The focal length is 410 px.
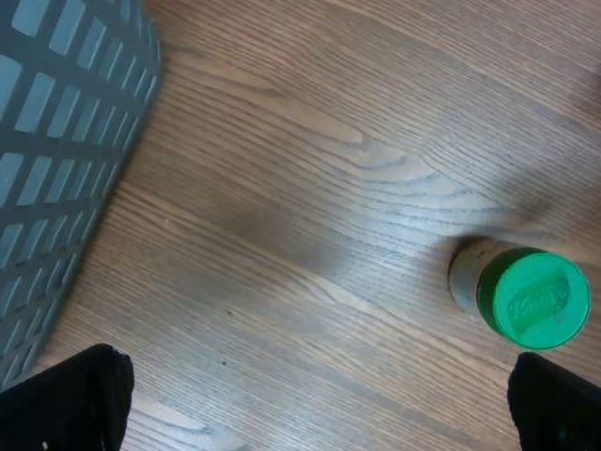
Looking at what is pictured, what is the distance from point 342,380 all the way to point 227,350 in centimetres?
10.3

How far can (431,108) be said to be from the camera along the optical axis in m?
0.333

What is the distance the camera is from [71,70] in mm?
195

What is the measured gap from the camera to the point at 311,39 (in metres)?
0.332

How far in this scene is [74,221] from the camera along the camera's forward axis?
280 millimetres

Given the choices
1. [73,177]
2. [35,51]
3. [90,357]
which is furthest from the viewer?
[73,177]

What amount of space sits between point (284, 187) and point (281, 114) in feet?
0.196

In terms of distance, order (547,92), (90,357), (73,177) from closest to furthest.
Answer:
(90,357), (73,177), (547,92)

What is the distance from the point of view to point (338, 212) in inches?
13.42

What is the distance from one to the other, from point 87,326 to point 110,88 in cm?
21.2

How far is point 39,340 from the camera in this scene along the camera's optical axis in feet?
1.061

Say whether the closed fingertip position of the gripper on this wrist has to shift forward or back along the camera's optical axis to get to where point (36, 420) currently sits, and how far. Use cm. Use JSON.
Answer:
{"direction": "back", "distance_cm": 2.5}

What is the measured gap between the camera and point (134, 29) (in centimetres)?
23.7

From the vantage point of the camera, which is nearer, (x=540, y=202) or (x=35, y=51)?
(x=35, y=51)

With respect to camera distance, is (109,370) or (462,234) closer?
(109,370)

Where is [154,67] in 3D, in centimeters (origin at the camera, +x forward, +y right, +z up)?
(29.3, -10.4, 11.3)

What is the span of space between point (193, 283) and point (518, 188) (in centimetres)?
28.7

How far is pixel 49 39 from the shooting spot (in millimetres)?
170

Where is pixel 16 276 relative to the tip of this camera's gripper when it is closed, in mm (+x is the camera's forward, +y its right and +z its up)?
(139, -163, 5)

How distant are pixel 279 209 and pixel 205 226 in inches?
2.49

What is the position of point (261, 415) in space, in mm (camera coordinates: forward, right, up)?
(355, -34, -166)

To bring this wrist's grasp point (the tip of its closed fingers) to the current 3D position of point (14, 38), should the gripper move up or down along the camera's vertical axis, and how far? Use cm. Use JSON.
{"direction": "up", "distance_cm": 10.2}

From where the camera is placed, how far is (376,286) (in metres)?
0.344

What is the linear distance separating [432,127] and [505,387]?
23.5 cm

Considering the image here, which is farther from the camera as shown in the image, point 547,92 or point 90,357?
point 547,92

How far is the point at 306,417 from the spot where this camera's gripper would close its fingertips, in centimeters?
29.1

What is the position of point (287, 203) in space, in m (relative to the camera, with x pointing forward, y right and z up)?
(0.341, -0.011, 0.018)
